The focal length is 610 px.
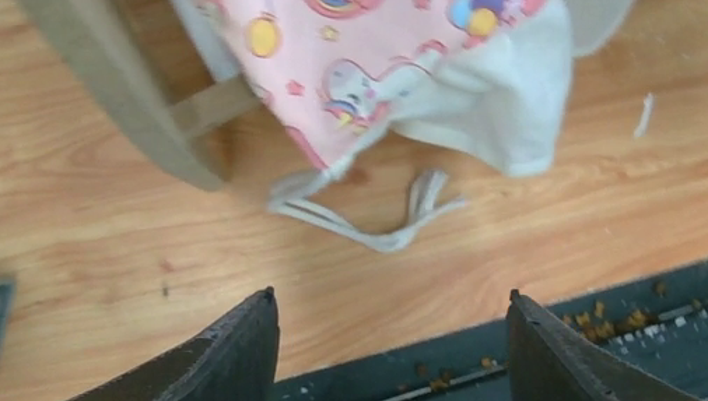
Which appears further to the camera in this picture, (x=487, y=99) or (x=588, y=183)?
(x=588, y=183)

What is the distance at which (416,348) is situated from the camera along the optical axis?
412mm

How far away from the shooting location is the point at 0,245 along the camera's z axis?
37.3 centimetres

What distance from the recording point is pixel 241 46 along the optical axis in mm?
254

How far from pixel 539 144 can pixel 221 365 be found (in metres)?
0.24

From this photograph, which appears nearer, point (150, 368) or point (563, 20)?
point (150, 368)

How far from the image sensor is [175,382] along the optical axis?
88mm

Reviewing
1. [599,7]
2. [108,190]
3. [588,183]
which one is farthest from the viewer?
[588,183]

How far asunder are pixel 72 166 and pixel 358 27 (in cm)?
21.9

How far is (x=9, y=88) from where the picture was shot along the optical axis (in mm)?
378

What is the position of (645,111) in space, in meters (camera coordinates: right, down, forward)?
(0.206, -0.063, 0.416)

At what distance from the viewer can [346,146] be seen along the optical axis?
0.882 feet

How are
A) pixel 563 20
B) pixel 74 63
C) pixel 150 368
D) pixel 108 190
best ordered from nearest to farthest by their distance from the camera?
pixel 150 368 < pixel 74 63 < pixel 563 20 < pixel 108 190

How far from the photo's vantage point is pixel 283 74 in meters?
0.26

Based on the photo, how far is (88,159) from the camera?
0.38 metres

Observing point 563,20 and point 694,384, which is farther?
point 694,384

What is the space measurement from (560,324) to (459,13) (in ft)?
0.55

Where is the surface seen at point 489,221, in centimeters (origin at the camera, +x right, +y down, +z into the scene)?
(9.1, 1.4, 40.2)

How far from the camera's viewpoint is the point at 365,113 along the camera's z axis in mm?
262

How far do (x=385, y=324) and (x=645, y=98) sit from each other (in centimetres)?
24.2

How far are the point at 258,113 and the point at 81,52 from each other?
21.4 centimetres

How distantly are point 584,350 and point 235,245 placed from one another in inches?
12.11

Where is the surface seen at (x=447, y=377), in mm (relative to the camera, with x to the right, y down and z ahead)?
(65, 123, 410)
